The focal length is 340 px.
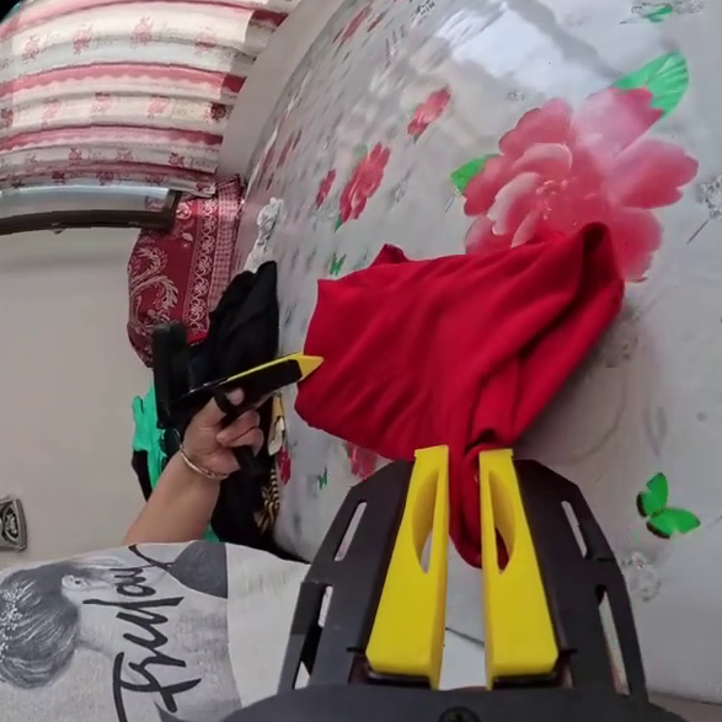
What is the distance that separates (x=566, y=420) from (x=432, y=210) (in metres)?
0.335

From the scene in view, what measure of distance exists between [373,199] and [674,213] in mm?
509

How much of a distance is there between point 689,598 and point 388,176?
2.273ft

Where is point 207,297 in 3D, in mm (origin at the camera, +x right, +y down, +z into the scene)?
(-1069, -478, 2363)

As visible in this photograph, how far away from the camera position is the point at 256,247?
1475 mm

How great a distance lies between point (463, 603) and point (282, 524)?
2.234 feet

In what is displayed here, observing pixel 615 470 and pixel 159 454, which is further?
pixel 159 454

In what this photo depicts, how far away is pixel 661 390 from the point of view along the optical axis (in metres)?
0.179

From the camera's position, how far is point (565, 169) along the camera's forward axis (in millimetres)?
276

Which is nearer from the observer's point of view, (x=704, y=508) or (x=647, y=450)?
(x=704, y=508)

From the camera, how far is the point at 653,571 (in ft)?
0.472

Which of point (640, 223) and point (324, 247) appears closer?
point (640, 223)

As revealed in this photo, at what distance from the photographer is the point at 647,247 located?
20.2 cm

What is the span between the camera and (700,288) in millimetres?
163

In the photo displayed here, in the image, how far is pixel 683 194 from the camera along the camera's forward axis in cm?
17.7

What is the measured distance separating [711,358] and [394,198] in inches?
19.93

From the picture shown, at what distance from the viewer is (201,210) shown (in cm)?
249.6

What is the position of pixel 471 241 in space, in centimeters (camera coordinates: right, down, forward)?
(11.6, -13.9, 37.2)

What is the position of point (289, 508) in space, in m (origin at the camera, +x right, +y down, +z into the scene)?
(-0.190, 0.354, 0.805)

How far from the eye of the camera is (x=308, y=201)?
0.997 metres

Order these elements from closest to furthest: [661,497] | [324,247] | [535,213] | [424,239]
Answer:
[661,497] → [535,213] → [424,239] → [324,247]

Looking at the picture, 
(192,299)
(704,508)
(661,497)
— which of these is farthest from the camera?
(192,299)

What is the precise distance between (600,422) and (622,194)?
195 millimetres
